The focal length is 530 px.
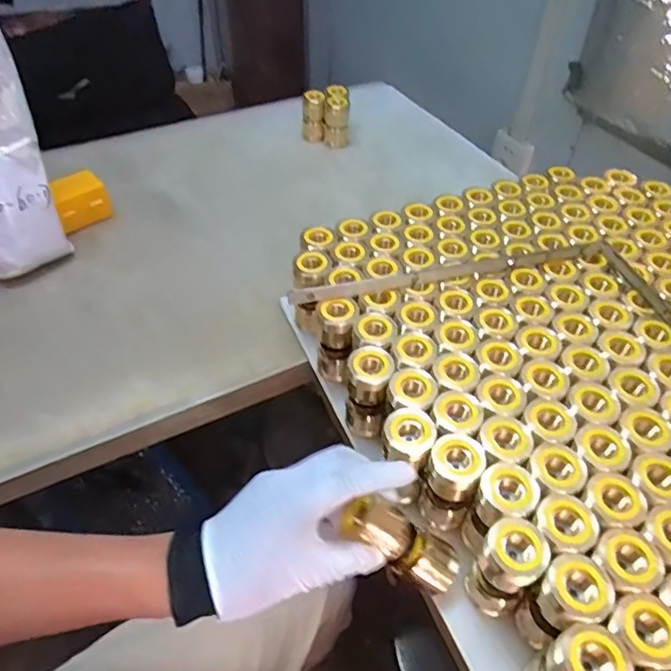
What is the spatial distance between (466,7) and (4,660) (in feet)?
6.422

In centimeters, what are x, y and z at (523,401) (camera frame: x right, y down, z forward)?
(15.3, 5.4, 43.3)

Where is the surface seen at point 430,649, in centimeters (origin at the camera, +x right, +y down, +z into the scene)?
(17.9, 59.0, 100.2)

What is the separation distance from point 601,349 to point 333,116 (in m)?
0.595

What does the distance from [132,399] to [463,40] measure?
1742 millimetres

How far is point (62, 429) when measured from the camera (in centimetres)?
51.4

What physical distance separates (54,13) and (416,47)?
110.7 cm

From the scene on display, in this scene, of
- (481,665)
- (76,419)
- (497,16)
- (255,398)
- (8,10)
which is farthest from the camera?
(497,16)

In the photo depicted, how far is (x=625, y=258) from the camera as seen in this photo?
1.828 ft

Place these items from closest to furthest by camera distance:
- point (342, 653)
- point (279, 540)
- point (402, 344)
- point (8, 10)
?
point (279, 540), point (402, 344), point (342, 653), point (8, 10)

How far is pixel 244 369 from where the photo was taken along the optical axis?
565 millimetres

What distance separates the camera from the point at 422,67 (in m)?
1.852

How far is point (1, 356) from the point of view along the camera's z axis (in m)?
0.591

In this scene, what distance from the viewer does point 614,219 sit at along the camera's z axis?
61.0cm

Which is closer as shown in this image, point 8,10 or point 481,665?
point 481,665

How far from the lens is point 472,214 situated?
61.5cm

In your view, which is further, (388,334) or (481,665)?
(388,334)

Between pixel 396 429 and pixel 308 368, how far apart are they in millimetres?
184

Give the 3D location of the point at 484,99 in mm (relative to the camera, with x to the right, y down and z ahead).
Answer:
(541, -855, 1929)

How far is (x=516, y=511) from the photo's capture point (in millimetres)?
379

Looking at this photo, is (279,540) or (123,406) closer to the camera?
(279,540)

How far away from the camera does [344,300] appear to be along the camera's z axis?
511mm
